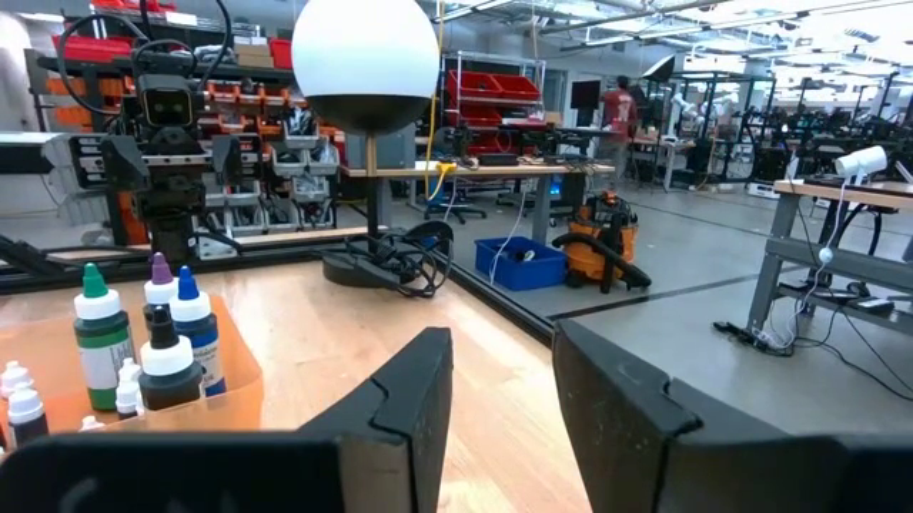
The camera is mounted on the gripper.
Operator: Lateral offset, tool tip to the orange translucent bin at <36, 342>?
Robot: Around 0.353 m left.
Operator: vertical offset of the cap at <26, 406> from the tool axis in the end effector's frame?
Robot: Offset is 0.151 m down.
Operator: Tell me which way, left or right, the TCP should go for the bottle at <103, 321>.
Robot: Hmm, left.
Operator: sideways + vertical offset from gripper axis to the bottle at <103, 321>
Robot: Move 0.286 m left and 0.113 m down.
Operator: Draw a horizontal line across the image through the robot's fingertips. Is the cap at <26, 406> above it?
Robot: No.
